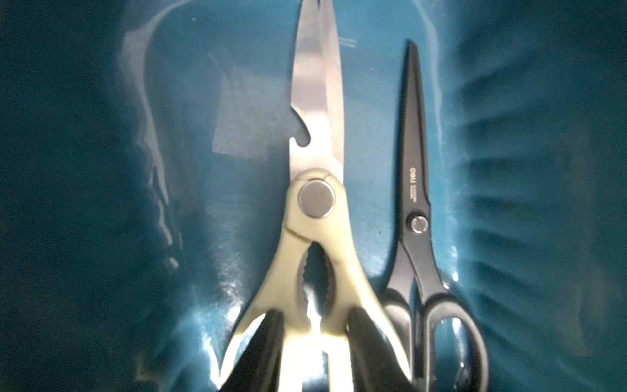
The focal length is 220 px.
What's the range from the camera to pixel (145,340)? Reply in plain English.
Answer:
The camera sees pixel (145,340) at a depth of 0.083 metres.
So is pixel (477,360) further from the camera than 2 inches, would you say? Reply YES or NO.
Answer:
YES
